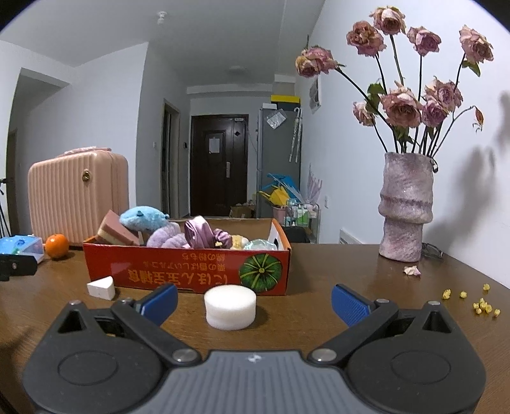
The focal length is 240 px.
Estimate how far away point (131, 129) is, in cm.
239.1
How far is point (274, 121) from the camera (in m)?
2.842
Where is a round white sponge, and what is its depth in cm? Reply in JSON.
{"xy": [229, 306], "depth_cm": 25.0}
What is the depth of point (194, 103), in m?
4.350
